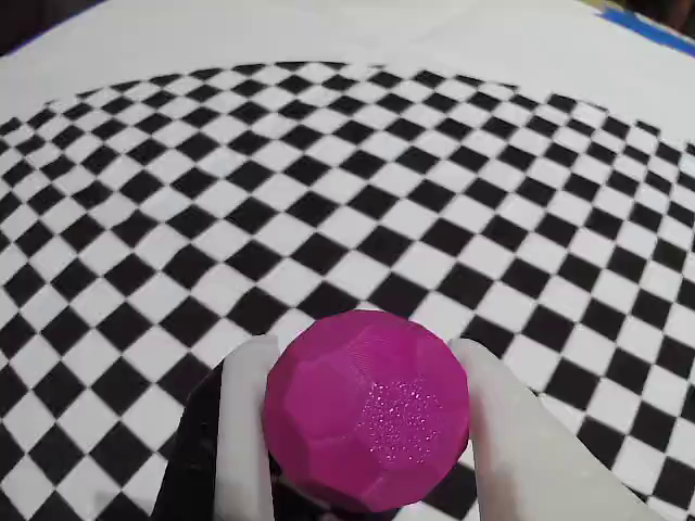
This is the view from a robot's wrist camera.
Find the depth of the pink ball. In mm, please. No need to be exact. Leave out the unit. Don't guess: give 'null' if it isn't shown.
89

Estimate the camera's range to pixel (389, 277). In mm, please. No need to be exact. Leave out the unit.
250

